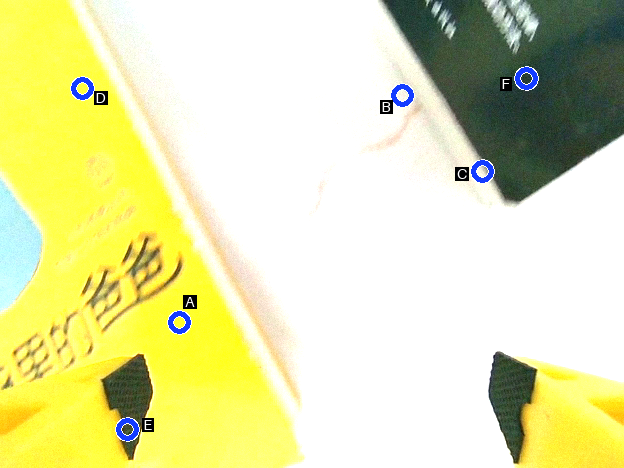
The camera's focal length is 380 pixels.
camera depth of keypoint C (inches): 4.8
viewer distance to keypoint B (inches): 5.0
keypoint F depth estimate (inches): 4.6
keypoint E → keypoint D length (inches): 3.6
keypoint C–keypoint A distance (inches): 4.1
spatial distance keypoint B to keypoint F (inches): 1.5
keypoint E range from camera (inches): 3.3
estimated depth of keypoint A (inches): 4.4
